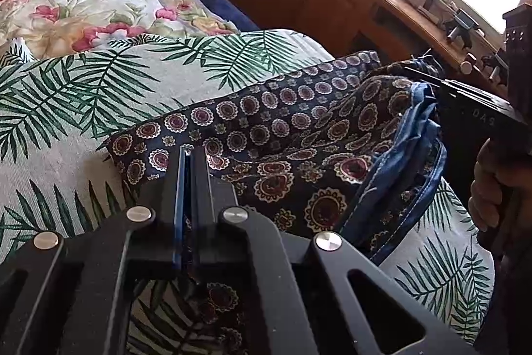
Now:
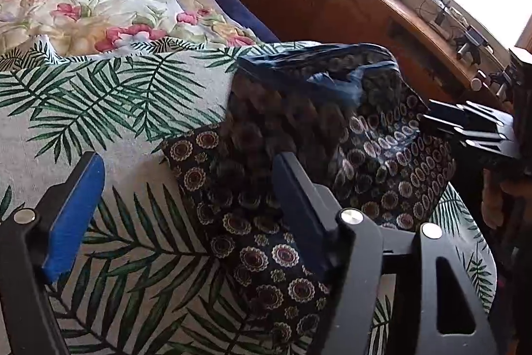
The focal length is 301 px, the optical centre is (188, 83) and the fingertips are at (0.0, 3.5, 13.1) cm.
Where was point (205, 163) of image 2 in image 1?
[144, 154]
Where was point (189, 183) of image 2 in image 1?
[131, 177]
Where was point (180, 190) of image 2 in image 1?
[124, 186]
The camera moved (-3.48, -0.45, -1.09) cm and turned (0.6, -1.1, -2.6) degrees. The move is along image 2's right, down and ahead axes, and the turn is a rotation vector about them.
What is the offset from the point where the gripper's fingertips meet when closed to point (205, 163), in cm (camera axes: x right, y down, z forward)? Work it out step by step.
Match in image 1: (144, 154)
Lens distortion: small
Corrected for the turn = (144, 154) rotated by (-0.6, 1.1, 2.6) degrees = (147, 155)
Shift in x = 147 - 205 = -58 px
Pixels from centre = 147 - 188 = -41 px
Depth = (focal length * move right - pixels from centre * move ahead) / shift = (301 * (-3.48) - (-41) * (-1.09)) / (-58) = (-1047.48 - 44.69) / (-58) = -1092.17 / (-58) = 18.8 cm
Right of the camera = (x - centre x) * depth / focal length = (205 - 188) * 18.8 / 301 = 1.1 cm
Down from the camera = (y - centre y) * depth / focal length = (163 - 83) * 18.8 / 301 = 5.0 cm
Offset = (right, down, depth) - fingertips = (1.1, 5.0, 18.8) - (0.0, 3.5, 13.1) = (1.1, 1.5, 5.7) cm
Would the fingertips close on that exact spot? no
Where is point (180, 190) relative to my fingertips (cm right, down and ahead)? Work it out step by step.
Match in image 1: (124, 186)
Lens distortion: too large to triangulate
Estimated depth ~ 18.8 cm
Right of the camera ~ -0.5 cm
Down from the camera ~ 7.0 cm
Offset = (right, down, depth) - fingertips = (-0.5, 7.0, 18.8) - (0.0, 3.5, 13.1) = (-0.5, 3.5, 5.7) cm
Would the fingertips close on that exact spot? no
